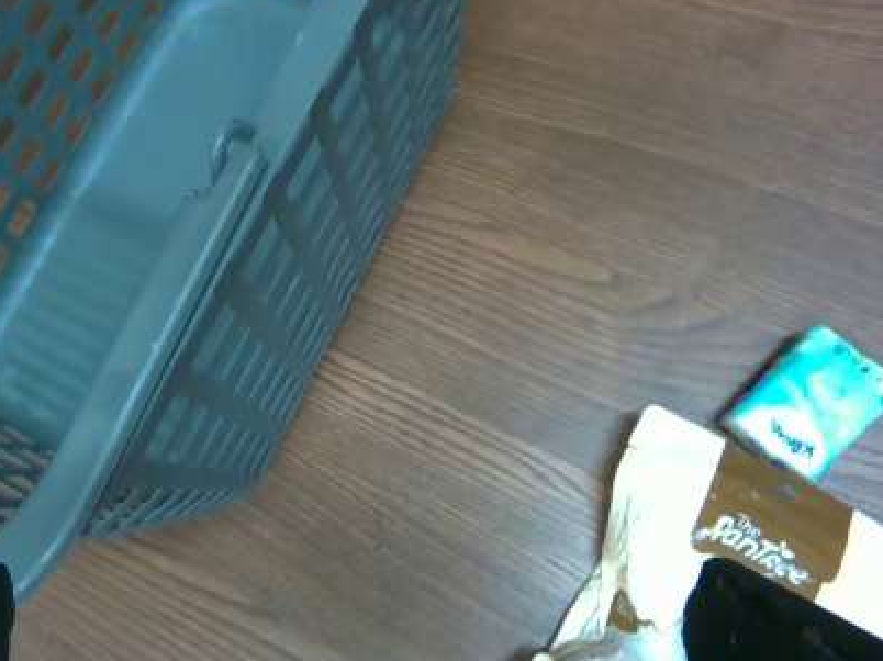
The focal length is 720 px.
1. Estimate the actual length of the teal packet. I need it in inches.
2.9
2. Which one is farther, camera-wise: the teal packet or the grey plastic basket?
grey plastic basket
